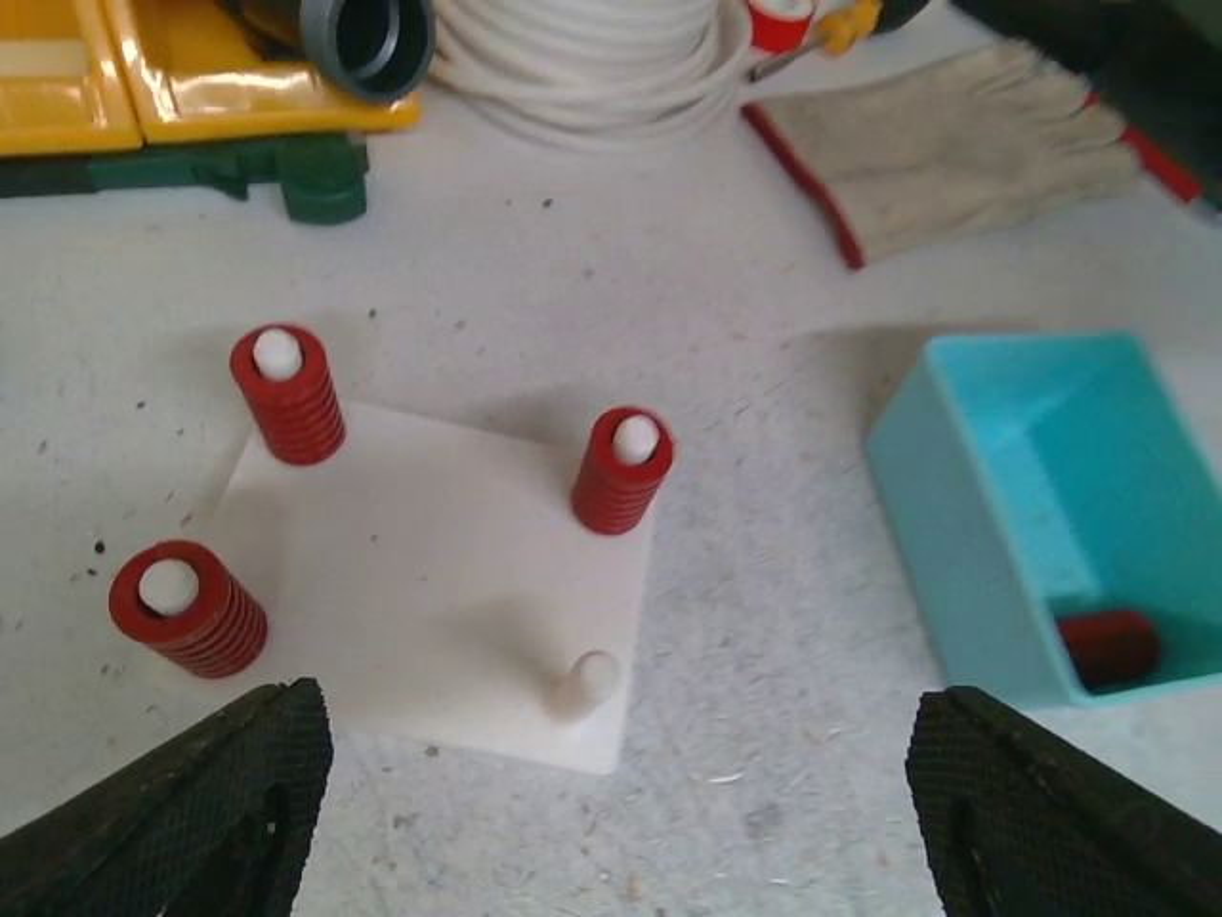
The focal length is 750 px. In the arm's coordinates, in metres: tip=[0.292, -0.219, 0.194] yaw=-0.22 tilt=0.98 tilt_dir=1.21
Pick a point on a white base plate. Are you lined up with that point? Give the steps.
White base plate: at (430, 593)
Where the gripper would land if lowered straight down: (524, 830)
Offset right in the picture: about -0.040 m
Offset up in the picture: about 0.077 m
Picture right, in the arm's axes = (cos(yaw), sin(yaw)) = (cos(-0.22), sin(-0.22)) = (0.976, -0.218)
Picture up, in the arm's axes = (-sin(yaw), cos(yaw)) = (0.218, 0.976)
Move = offset right * picture right + offset up * picture up = -0.040 * (0.976, -0.218) + 0.077 * (0.218, 0.976) = (-0.022, 0.084) m
New position = tip + move = (0.292, -0.219) + (-0.022, 0.084) = (0.270, -0.135) m
Length of the move = sqrt((-0.022)^2 + 0.084^2) = 0.087 m
Lined up (within 0.02 m)? 0.087 >= 0.02, so no
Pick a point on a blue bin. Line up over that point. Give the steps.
Blue bin: at (993, 554)
Where the gripper would land if lowered straight down: (524, 830)
Offset right in the picture: about 0.163 m
Offset up in the picture: about 0.091 m
Picture right, in the arm's axes = (cos(yaw), sin(yaw)) = (cos(-0.22), sin(-0.22)) = (0.976, -0.218)
Picture up, in the arm's axes = (-sin(yaw), cos(yaw)) = (0.218, 0.976)
Move = offset right * picture right + offset up * picture up = 0.163 * (0.976, -0.218) + 0.091 * (0.218, 0.976) = (0.179, 0.053) m
New position = tip + move = (0.292, -0.219) + (0.179, 0.053) = (0.471, -0.166) m
Length of the move = sqrt(0.179^2 + 0.053^2) = 0.187 m
Lined up before the move (within 0.02 m)? 0.187 >= 0.02, so no
